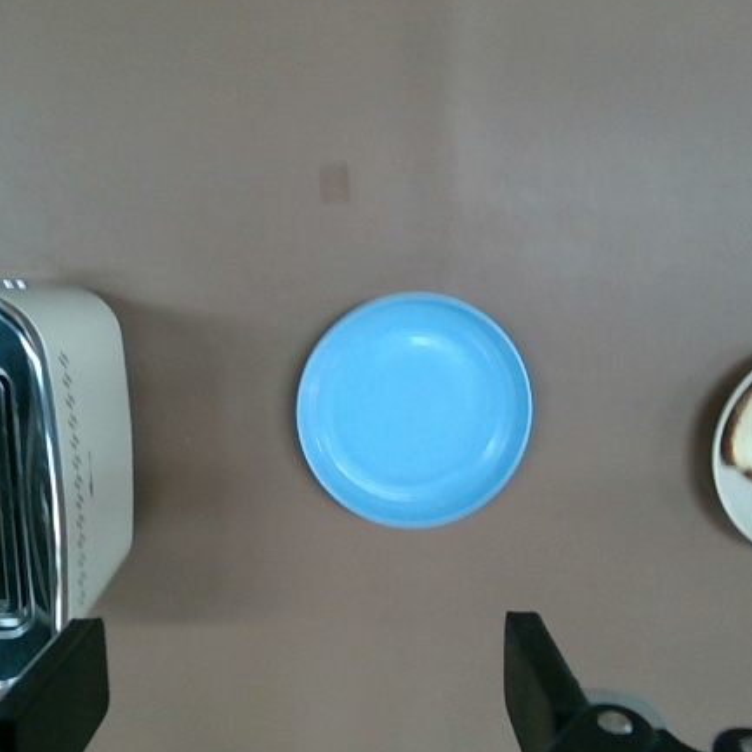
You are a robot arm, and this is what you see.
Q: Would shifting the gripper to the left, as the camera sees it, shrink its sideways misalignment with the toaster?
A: yes
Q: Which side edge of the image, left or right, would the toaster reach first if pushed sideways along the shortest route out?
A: left
